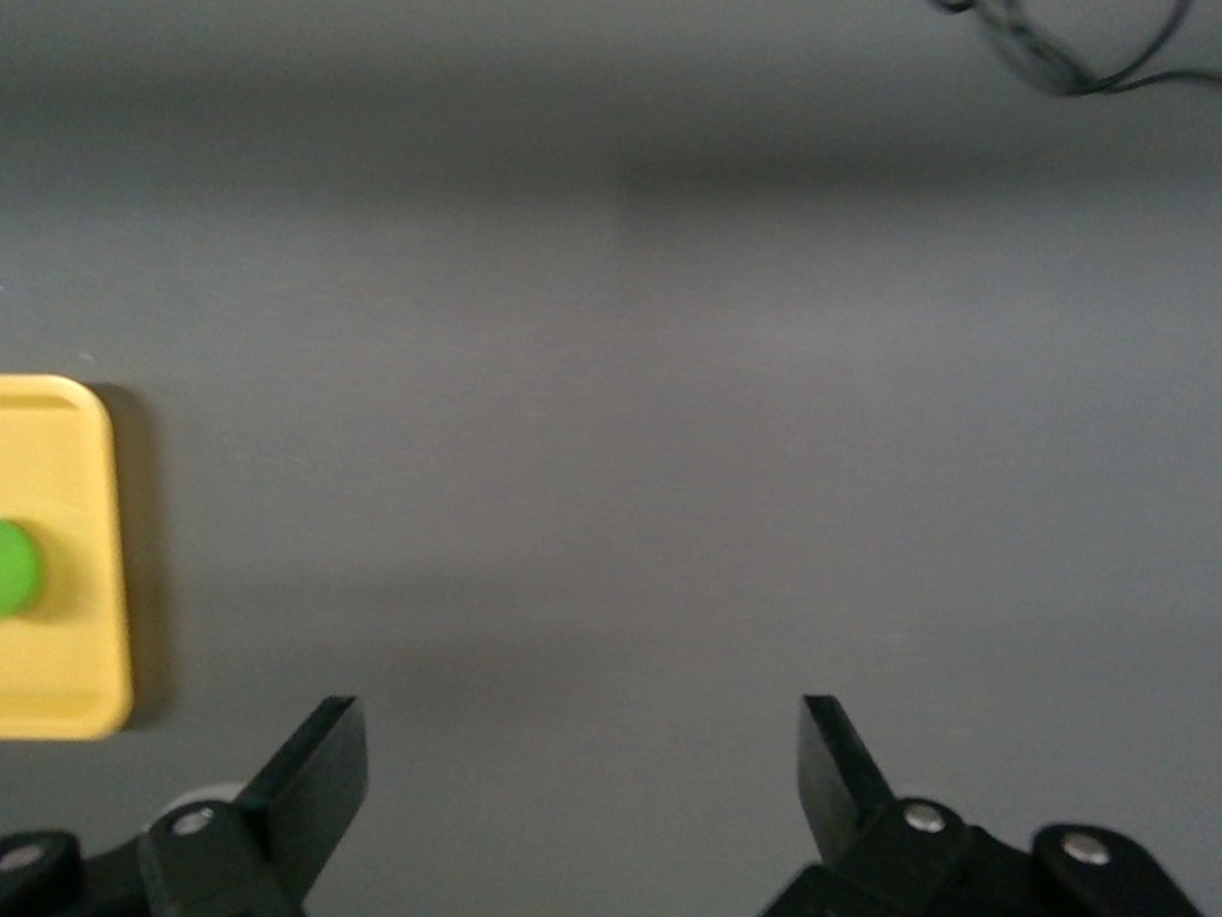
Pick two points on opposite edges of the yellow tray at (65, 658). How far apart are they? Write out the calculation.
Real size ≈ 26.8 cm
Opposite edges: (65, 379), (65, 738)
Size in the image = 738 − 379 = 359 px
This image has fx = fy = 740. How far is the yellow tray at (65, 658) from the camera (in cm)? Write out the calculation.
Depth = focal length × real size ÷ size in the image = 740 × 26.8 ÷ 359 = 55.2 cm
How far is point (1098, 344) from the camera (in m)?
0.511
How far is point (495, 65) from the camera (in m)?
0.507
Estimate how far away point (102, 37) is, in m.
0.516
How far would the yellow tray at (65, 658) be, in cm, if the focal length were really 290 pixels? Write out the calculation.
Depth = focal length × real size ÷ size in the image = 290 × 26.8 ÷ 359 = 21.6 cm
